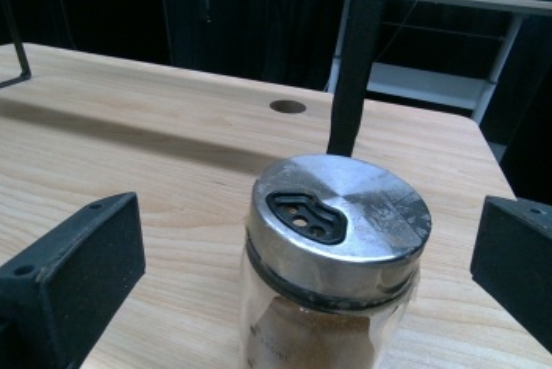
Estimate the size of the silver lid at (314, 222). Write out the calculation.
Actual size ≈ 4.8 cm
Edge pixels: (250, 211), (423, 242)
Size in pixels = √((423 − 250)² + (242 − 211)²) = 176 px
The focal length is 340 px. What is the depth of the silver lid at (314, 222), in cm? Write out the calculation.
Distance = focal length × actual size ÷ size in pixels = 340 × 4.8 ÷ 176 = 9.3 cm
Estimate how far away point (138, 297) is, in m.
0.193
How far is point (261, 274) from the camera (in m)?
0.099
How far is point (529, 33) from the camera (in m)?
1.475
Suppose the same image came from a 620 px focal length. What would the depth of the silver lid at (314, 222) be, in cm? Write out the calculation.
Distance = focal length × actual size ÷ size in pixels = 620 × 4.8 ÷ 176 = 16.9 cm
